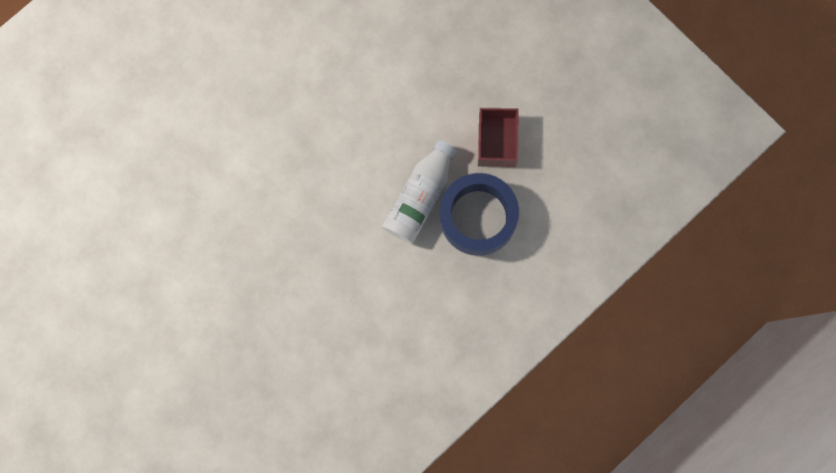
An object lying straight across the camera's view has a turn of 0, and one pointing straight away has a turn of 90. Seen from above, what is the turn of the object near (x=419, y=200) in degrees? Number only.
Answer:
61
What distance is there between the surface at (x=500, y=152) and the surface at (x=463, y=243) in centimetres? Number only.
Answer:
15.3
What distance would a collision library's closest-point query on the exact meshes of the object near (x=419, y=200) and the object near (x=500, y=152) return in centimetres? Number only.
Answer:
3.0
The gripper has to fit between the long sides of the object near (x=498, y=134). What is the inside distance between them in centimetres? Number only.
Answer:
4.8
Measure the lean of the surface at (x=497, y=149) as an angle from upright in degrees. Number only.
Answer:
90
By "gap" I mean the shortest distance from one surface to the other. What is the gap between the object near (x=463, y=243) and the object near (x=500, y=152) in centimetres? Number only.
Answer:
2.1
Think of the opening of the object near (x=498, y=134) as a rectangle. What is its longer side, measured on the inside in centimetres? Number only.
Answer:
6.8
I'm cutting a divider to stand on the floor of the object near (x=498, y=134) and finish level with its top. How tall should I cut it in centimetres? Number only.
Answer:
3.6
